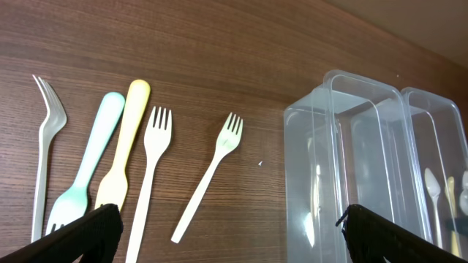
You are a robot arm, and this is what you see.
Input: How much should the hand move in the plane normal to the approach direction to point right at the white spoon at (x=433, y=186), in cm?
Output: 31.8 centimeters to the right; 17.1 centimeters down
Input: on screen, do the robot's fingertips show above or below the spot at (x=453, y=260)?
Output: above
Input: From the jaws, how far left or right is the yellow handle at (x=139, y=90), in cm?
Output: 10.5 centimeters to the left
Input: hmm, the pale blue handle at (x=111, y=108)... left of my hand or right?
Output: left
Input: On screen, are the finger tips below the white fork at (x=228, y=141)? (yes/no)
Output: yes
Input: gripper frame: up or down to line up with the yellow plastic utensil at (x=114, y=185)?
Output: down
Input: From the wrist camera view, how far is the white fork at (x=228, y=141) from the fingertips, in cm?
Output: 19.3 centimeters
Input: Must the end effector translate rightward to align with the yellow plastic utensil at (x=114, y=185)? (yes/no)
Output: no
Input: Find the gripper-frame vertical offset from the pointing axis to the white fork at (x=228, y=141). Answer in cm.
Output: 6.4 centimeters down
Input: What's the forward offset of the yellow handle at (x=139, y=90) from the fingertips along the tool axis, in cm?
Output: 18.5 centimeters
